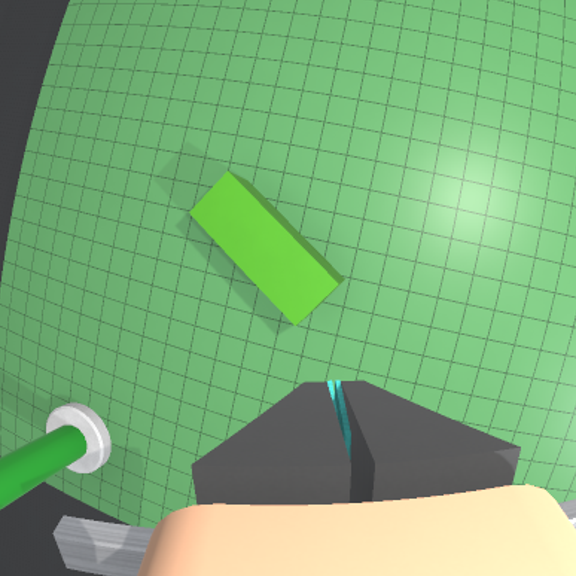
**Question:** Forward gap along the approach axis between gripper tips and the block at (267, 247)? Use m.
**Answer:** 0.298 m

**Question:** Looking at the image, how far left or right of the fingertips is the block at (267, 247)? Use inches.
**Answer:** left by 1.3 in

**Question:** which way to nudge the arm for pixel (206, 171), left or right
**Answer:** left

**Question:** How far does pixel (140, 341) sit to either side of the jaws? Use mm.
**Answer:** left by 181 mm

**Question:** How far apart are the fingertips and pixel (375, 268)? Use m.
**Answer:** 0.349 m

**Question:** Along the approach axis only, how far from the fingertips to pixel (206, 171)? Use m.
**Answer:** 0.392 m

